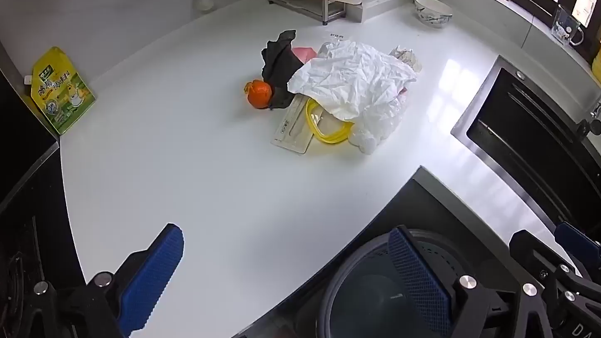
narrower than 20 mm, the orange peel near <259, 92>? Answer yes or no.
No

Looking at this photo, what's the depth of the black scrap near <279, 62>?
Estimated at 390 mm.

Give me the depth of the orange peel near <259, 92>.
The camera is 374 mm from the orange peel near <259, 92>.

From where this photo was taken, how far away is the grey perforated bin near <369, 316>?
Maybe 461 mm.

